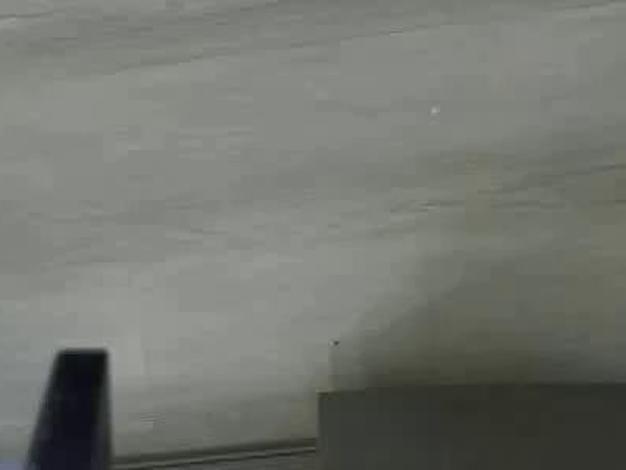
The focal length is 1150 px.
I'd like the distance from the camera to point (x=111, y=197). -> around 1.41 metres
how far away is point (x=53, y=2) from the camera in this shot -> around 1.35 metres
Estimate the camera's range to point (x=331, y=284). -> around 1.44 metres
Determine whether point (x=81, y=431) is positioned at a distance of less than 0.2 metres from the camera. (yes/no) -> yes
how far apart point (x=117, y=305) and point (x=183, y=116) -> around 0.26 metres
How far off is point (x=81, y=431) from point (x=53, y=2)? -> around 1.29 metres
